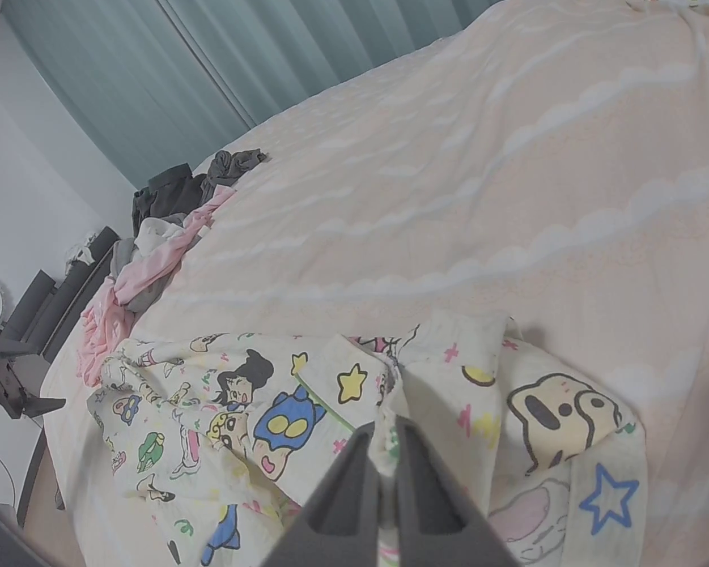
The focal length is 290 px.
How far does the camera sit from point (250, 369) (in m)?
0.234

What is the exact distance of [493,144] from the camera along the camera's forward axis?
184 millimetres

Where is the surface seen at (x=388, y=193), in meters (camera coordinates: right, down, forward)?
(0.033, -0.088, 0.277)

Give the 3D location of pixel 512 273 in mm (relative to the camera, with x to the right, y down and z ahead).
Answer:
(87, -5, 147)

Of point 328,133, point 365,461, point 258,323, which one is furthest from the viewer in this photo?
point 328,133

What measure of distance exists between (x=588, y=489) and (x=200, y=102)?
2.074 meters

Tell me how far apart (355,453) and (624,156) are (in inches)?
7.03

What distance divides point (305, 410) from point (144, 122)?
2.417 m

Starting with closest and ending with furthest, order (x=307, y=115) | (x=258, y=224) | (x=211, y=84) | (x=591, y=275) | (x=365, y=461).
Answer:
(x=365, y=461) → (x=591, y=275) → (x=258, y=224) → (x=307, y=115) → (x=211, y=84)

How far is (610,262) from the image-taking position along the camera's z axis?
106 millimetres

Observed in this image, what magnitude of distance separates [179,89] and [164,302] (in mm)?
1694

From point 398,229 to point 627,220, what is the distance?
16.6 centimetres

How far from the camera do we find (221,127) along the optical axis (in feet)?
5.228

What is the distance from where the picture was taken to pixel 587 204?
0.119 meters

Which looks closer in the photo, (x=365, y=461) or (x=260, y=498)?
(x=365, y=461)

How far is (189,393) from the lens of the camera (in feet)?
0.790

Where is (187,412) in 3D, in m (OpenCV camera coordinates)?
(-0.130, 0.100, 0.202)

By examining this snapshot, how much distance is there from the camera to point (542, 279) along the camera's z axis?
13.2cm

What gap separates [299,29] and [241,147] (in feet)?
2.080

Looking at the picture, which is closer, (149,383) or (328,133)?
(149,383)

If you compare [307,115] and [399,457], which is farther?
[307,115]

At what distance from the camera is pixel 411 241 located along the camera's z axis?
222 mm

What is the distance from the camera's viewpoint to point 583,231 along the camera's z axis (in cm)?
12.0
